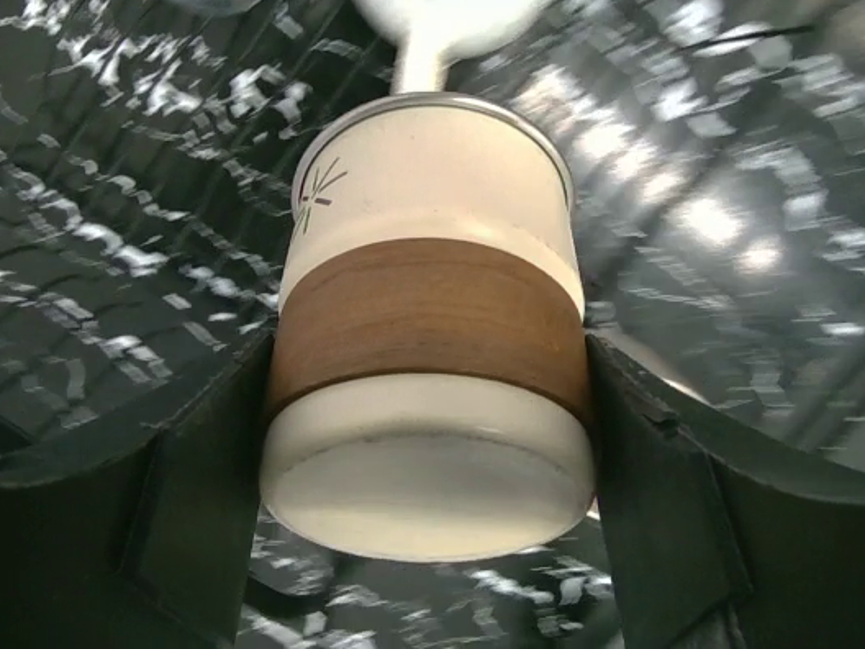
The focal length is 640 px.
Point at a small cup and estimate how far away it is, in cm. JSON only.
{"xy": [428, 402], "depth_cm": 10.2}
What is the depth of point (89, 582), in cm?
6.7
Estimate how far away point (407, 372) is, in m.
0.105
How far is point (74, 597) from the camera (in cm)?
6.5
